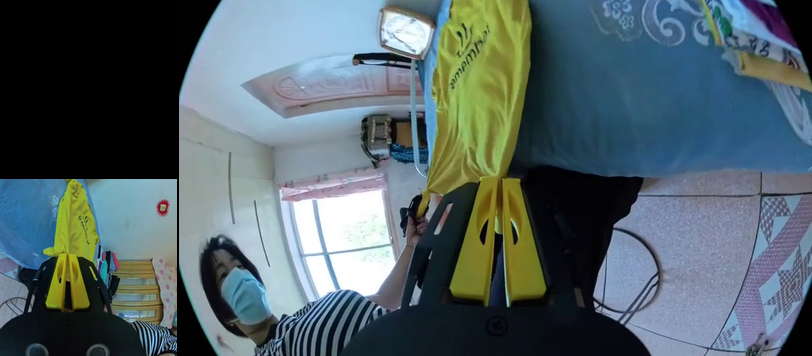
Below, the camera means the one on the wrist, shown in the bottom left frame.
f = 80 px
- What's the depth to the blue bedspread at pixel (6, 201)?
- 0.1 m.
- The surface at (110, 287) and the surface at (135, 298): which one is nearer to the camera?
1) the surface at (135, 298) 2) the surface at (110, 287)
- 2
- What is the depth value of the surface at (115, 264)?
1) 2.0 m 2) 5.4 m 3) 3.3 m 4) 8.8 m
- 1
